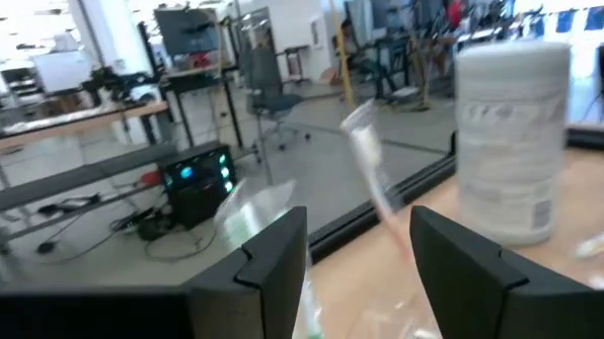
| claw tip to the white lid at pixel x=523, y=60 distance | 0.280 m |
